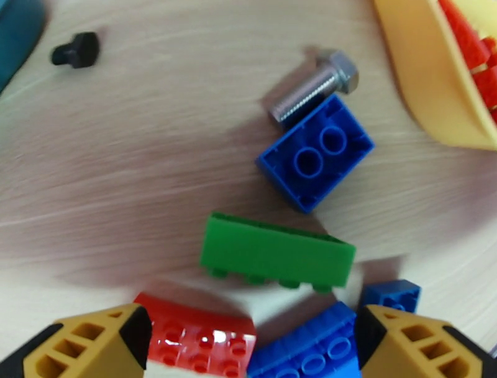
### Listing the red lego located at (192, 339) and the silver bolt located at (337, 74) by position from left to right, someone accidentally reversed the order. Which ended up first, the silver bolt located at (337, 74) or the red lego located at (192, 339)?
the silver bolt

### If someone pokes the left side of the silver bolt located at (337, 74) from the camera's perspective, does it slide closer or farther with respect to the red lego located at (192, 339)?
farther

